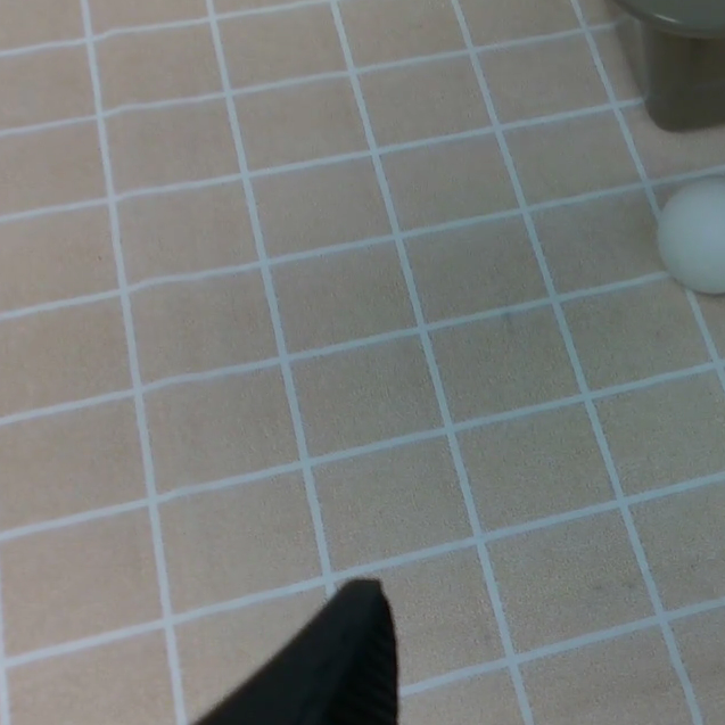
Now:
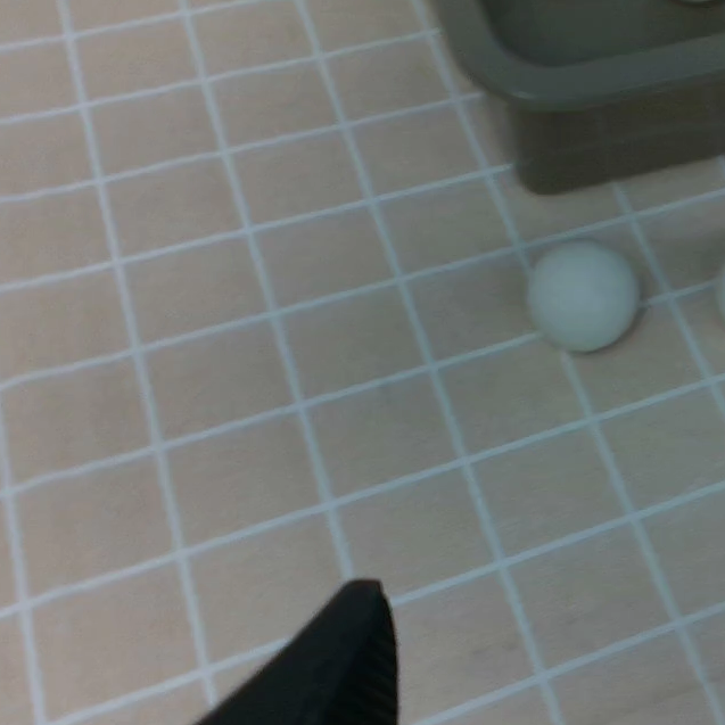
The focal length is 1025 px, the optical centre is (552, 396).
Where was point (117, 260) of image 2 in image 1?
[245, 173]
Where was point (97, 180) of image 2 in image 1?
[225, 93]
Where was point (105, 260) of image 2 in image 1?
[233, 172]
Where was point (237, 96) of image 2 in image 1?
[370, 16]
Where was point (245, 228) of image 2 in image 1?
[371, 149]
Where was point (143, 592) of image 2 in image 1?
[262, 503]
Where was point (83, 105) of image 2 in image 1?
[212, 17]
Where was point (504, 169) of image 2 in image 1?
[634, 103]
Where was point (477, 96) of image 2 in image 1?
[608, 26]
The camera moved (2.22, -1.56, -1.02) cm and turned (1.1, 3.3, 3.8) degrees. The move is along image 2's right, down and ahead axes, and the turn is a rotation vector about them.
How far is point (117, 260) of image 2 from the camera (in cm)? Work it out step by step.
In image 1: (245, 173)
Lens distortion: small
Corrected for the turn = (245, 173) rotated by (-1.1, -3.3, -3.8) degrees = (167, 212)
Parallax in x = 167 - 117 = 50 px
Pixels from centre = 167 - 552 = -385 px
Depth = (focal length * move right - pixels from centre * move ahead) / parallax = (1025 * 2.22 - (-385) * (-1.02)) / 50 = (2275.5 - 392.7) / 50 = 1882.8 / 50 = 37.7 cm
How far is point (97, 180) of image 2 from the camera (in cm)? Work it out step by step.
In image 1: (225, 93)
Lens distortion: small
Corrected for the turn = (225, 93) rotated by (-1.1, -3.3, -3.8) degrees = (141, 133)
Parallax in y = 133 - 180 = -47 px
Pixels from centre = 133 - 396 = -263 px
Depth = (focal length * move down - pixels from centre * move ahead) / parallax = (1025 * (-1.56) - (-263) * (-1.02)) / (-47) = (-1599 - 268.26) / (-47) = -1867.26 / (-47) = 39.7 cm
